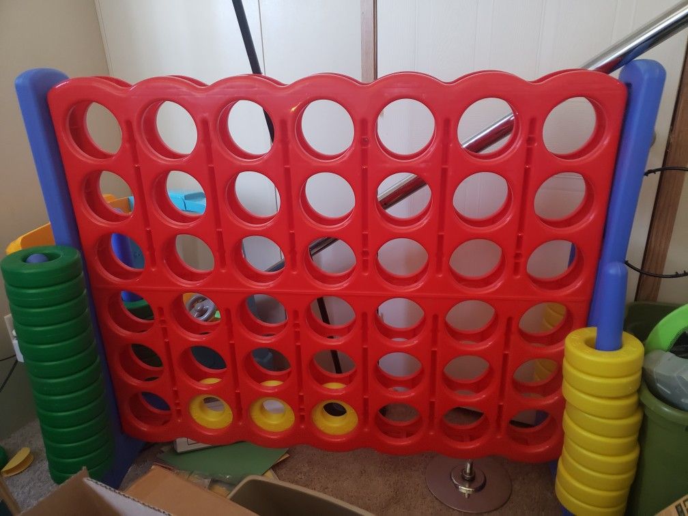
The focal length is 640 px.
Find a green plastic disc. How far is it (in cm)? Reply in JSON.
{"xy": [46, 293], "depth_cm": 122.4}
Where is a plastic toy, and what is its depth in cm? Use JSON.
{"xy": [361, 235], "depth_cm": 127.8}
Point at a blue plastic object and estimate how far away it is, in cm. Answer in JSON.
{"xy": [66, 226], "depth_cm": 132.1}
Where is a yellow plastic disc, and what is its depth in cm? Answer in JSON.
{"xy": [603, 358], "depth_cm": 110.8}
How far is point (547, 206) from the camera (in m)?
1.564
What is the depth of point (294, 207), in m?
1.276
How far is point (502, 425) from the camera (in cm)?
138.6
